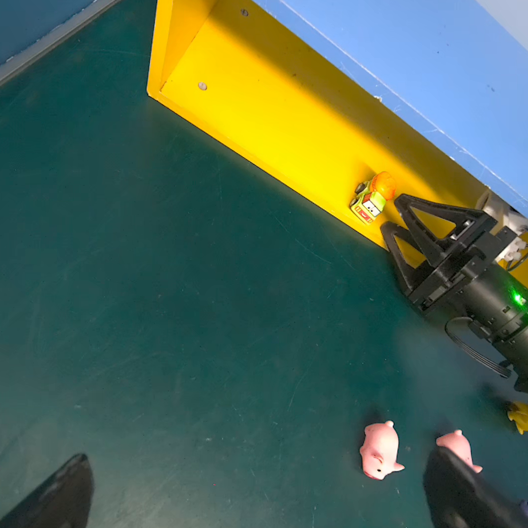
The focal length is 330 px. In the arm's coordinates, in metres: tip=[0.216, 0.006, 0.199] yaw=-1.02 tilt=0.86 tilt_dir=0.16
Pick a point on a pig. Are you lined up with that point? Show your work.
Pig: pixel (380, 445)
Spot straight below the gripper: (158, 413)
Gap right in the image ≈ 0.195 m
Gap up in the image ≈ -0.030 m
Image right, in the arm's axes = (cos(yaw), sin(yaw)) = (cos(-1.02), sin(-1.02)) = (0.523, -0.852)
Image up, in the arm's axes = (-sin(yaw), cos(yaw)) = (0.852, 0.523)
Move = gap right · image right + gap up · image up = 0.195 · (0.523, -0.852) + (-0.030) · (0.852, 0.523) = (0.076, -0.182) m
New position = tip + move = (0.216, 0.006) + (0.076, -0.182) = (0.292, -0.176) m
Distance to move = √(0.076² + (-0.182)²) = 0.197 m
Lined up (within 0.02 m)? 0.197 ≥ 0.02, so no
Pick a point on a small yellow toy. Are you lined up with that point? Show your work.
Small yellow toy: pixel (377, 191)
Spot straight below the gripper: (158, 413)
Gap right in the image ≈ 0.202 m
Gap up in the image ≈ 0.200 m
Image right, in the arm's axes = (cos(yaw), sin(yaw)) = (cos(-1.02), sin(-1.02)) = (0.523, -0.852)
Image up, in the arm's axes = (-sin(yaw), cos(yaw)) = (0.852, 0.523)
Move = gap right · image right + gap up · image up = 0.202 · (0.523, -0.852) + 0.200 · (0.852, 0.523) = (0.276, -0.068) m
New position = tip + move = (0.216, 0.006) + (0.276, -0.068) = (0.492, -0.062) m
Distance to move = √(0.276² + (-0.068)²) = 0.284 m
Lined up (within 0.02 m)? 0.284 ≥ 0.02, so no
